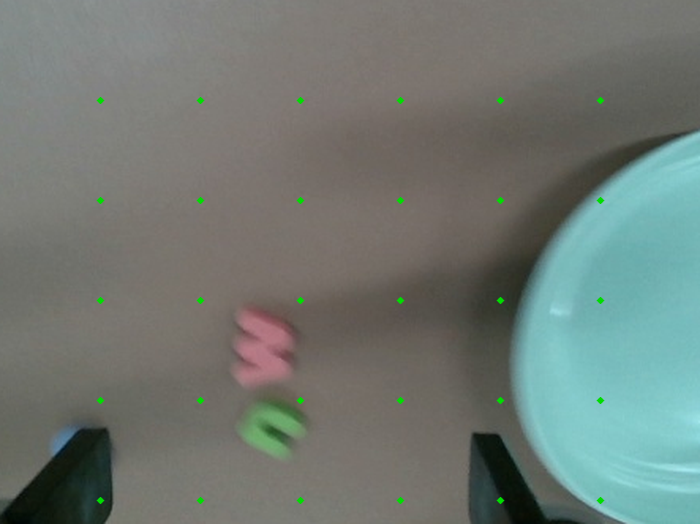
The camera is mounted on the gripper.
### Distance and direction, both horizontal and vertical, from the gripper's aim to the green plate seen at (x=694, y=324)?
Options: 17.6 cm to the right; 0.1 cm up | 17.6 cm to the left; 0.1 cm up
17.6 cm to the right; 0.1 cm up

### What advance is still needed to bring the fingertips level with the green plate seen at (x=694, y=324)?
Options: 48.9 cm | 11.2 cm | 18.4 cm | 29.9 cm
11.2 cm

